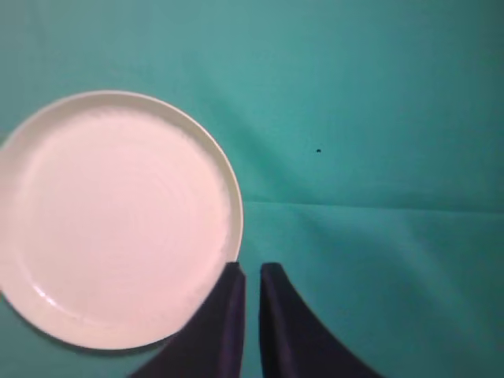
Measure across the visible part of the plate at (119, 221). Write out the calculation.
True size ≈ 19.8 cm
Edge pixels: (121, 91), (121, 349)
Apparent size = 349 - 91 = 258 px
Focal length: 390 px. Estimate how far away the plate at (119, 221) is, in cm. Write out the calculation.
Distance = focal length * true size / apparent size = 390 * 19.8 / 258 = 29.9 cm
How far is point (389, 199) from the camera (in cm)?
32.9
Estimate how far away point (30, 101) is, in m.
0.313
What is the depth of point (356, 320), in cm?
32.1
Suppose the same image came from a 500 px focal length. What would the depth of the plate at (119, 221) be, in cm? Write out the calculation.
Distance = focal length * true size / apparent size = 500 * 19.8 / 258 = 38.4 cm
